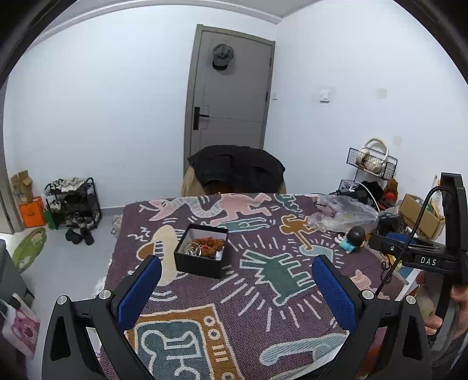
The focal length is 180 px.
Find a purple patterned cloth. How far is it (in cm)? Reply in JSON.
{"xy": [263, 295], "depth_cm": 34.7}
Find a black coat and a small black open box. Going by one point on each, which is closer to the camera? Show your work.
Black coat: at (238, 172), depth ≈ 88.7 cm
Small black open box: at (201, 254), depth ≈ 38.9 cm
Depths: 38.9 < 88.7
Answer: small black open box
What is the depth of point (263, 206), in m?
0.700
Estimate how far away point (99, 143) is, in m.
1.337
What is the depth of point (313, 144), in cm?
127.0
